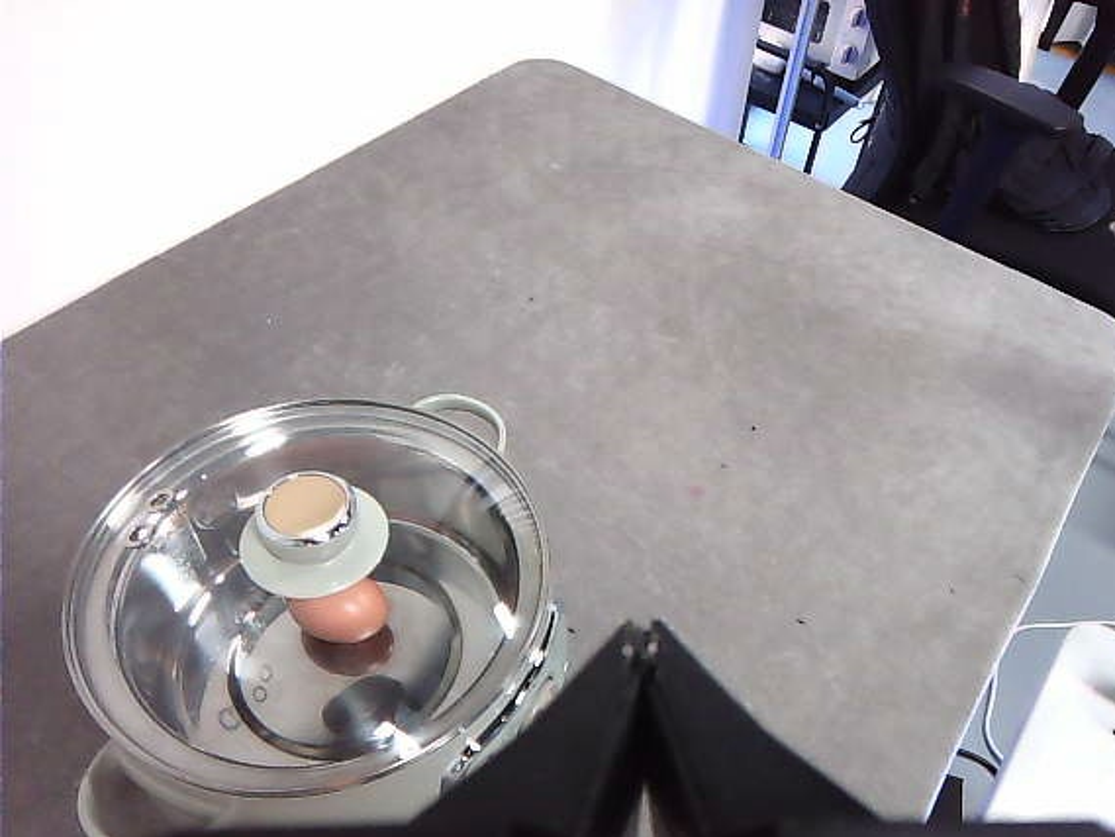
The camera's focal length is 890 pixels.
Compute the depth of the brown egg at 349,616 in camera coordinates.
Answer:
Around 50.3 centimetres.
I'd like to know the width of the lid at 189,655.
Answer:
Around 23.8 centimetres, I'd say.
Distance of the lid at 189,655 from the lens?
Answer:
Around 50.6 centimetres.
